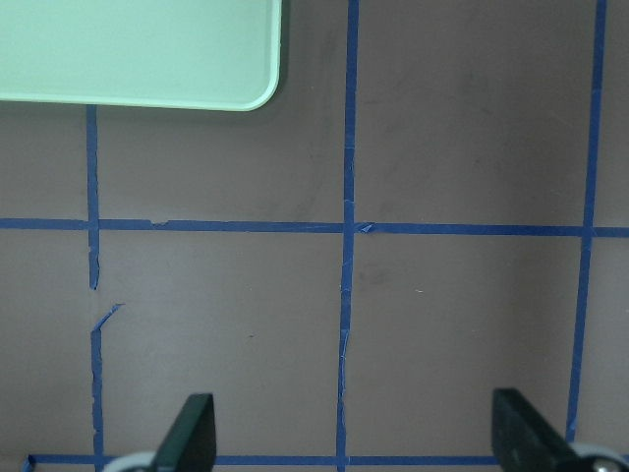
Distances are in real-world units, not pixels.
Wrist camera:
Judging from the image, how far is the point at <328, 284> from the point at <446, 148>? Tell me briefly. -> I'd say 172 mm.
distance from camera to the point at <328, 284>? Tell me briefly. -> 443 mm.
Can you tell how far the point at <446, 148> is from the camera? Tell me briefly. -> About 433 mm.
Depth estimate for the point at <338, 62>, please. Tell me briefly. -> The camera is 423 mm from the point at <338, 62>.
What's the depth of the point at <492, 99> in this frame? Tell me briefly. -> It's roughly 430 mm from the lens.
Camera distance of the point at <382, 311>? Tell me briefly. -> Roughly 447 mm from the viewpoint.
